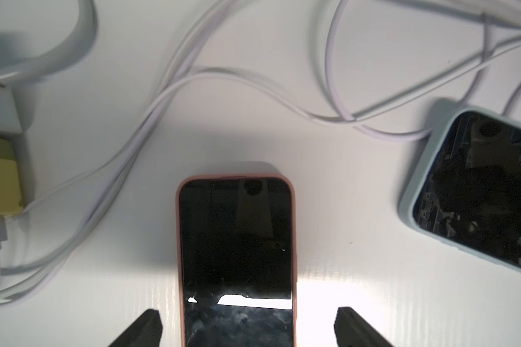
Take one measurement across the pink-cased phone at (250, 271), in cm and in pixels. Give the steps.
Real size: about 7.1 cm
Edges: (178, 273), (295, 271)
Size in pixels = sqrt((295 - 178)^2 + (273 - 271)^2) = 117 px
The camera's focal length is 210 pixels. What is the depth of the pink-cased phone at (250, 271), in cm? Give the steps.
Distance from the camera = focal length * real size / size in pixels = 210 * 7.1 / 117 = 12.7 cm
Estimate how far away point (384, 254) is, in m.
0.134
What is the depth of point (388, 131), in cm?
13.2
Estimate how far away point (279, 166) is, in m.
0.134
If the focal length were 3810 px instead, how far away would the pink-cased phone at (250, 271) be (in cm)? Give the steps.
Distance from the camera = focal length * real size / size in pixels = 3810 * 7.1 / 117 = 231.2 cm
